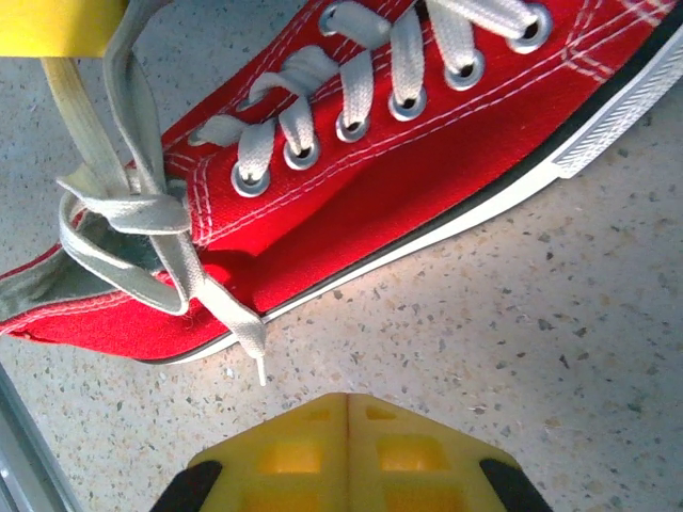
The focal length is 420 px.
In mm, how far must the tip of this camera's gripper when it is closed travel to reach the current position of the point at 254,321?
52

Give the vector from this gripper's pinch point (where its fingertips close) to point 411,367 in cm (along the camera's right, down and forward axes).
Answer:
(2.2, 0.3, 5.2)

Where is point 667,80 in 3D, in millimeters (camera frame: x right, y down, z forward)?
(79, -44, 101)

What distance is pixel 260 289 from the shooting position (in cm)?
12.8

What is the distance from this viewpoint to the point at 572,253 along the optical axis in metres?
0.124

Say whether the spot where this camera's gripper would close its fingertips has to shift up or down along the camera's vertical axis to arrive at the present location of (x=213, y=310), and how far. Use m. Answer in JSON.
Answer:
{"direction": "up", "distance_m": 0.020}

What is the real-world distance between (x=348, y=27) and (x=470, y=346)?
101mm

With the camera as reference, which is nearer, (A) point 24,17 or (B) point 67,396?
(A) point 24,17

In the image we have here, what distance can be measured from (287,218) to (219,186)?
20 mm

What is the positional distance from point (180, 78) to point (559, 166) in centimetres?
17.1

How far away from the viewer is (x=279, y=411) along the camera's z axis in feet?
0.553

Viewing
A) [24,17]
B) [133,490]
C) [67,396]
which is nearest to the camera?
[24,17]

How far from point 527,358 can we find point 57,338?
0.154 meters

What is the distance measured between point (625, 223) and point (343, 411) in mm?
98

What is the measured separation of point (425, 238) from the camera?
0.121m

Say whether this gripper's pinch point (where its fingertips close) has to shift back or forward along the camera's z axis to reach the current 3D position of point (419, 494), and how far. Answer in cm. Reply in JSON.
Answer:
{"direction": "back", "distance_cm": 3.5}

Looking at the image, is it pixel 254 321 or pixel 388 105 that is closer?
pixel 388 105

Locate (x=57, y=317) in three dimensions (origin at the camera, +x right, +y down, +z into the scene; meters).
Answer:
(-0.092, 0.018, 0.133)

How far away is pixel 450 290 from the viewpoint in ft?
0.459

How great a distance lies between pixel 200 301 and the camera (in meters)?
0.128

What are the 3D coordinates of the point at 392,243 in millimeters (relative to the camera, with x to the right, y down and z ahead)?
(14, -5, 118)

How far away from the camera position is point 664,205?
115 mm

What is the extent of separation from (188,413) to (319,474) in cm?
15.1

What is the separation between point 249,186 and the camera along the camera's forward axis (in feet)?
0.339

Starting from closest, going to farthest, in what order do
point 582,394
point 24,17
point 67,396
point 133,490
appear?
point 24,17 < point 582,394 < point 133,490 < point 67,396

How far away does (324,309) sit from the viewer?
16.0 centimetres

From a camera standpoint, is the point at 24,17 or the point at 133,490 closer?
the point at 24,17
